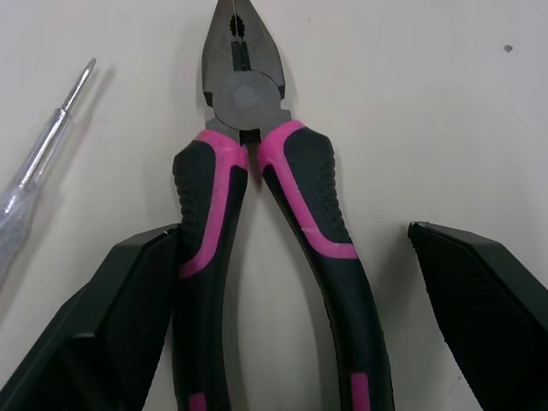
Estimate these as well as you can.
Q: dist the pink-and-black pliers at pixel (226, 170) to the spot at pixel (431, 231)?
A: 5.8 centimeters
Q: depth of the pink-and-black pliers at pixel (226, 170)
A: 9.6 centimeters
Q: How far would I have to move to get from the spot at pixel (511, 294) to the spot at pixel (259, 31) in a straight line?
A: 10.7 centimeters
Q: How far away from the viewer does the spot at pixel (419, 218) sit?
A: 11.0 centimeters
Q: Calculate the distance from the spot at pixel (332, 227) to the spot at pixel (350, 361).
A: 3.4 centimeters
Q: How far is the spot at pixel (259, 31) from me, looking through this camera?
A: 11.6 centimeters
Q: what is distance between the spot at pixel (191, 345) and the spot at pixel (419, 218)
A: 7.9 centimeters
